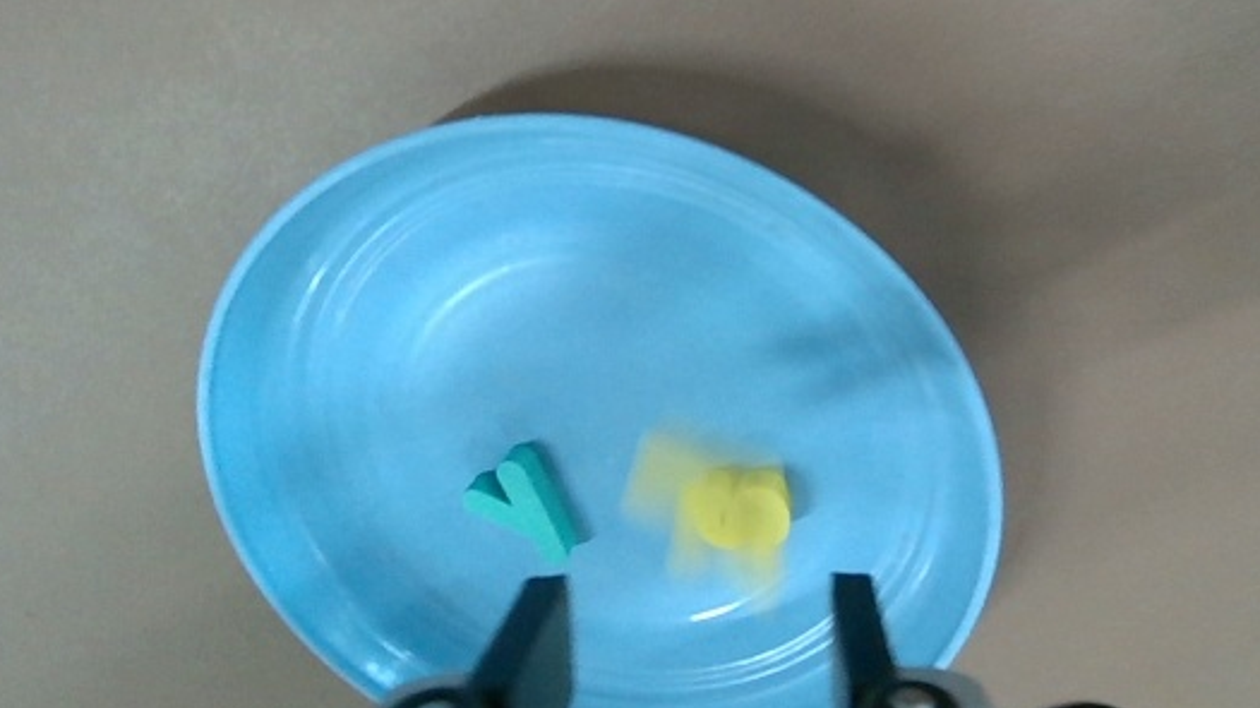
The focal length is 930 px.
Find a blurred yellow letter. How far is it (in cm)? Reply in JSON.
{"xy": [721, 510], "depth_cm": 23.8}
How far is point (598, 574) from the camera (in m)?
0.258
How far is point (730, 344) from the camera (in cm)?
22.3
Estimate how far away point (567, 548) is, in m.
0.250
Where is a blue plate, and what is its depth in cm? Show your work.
Location: (344, 313)
Opposite edges: (229, 278), (976, 618)
Size in the image = √((976 − 229)² + (618 − 278)²) = 821 px
Physical size ≈ 19.2 cm
Distance from the camera = focal length × physical size ÷ size in the image = 930 × 19.2 ÷ 821 = 21.7 cm
